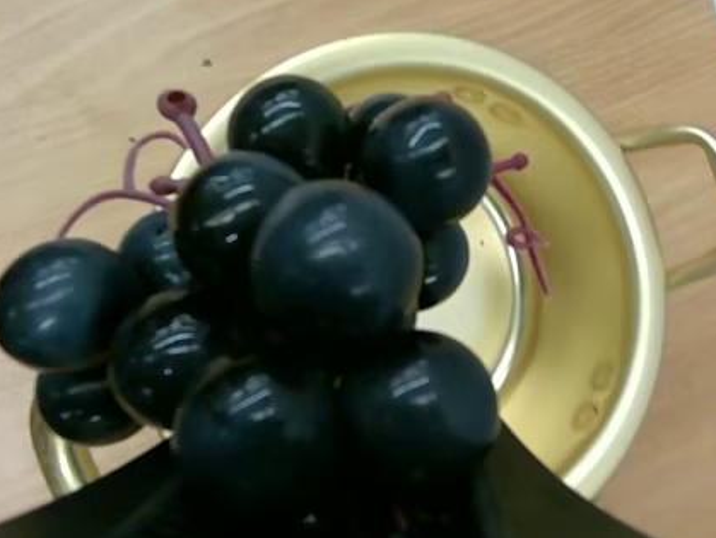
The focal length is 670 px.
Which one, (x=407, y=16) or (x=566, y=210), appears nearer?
(x=566, y=210)

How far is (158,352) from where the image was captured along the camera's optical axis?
0.10 metres

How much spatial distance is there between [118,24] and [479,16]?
0.14 metres

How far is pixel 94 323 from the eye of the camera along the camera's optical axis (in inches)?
4.06

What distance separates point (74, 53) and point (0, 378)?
11.8 cm

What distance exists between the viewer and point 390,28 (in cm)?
27.2

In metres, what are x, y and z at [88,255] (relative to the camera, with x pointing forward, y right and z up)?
(0.105, -0.041, 0.002)

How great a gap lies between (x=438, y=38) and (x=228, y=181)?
130 mm

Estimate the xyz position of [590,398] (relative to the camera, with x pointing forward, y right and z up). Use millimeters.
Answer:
(219, 79, -44)

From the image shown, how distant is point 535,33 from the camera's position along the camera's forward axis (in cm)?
28.4

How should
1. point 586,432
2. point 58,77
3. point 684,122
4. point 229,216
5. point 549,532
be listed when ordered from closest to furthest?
1. point 549,532
2. point 229,216
3. point 586,432
4. point 58,77
5. point 684,122

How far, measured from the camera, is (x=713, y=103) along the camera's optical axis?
0.30 metres

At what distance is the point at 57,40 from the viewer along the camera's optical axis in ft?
0.81

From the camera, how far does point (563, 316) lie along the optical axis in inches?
9.78

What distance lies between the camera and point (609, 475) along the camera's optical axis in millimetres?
208

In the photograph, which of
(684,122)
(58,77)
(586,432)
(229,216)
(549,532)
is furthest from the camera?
(684,122)

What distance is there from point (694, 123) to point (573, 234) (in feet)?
0.40

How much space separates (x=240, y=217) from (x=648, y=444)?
264 millimetres

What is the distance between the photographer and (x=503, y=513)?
0.07m

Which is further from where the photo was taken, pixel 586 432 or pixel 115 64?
pixel 115 64

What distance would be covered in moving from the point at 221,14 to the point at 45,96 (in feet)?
0.23

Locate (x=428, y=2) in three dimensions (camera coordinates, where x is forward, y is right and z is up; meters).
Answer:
(0.275, 0.030, 0.114)

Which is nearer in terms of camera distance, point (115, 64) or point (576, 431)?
point (576, 431)
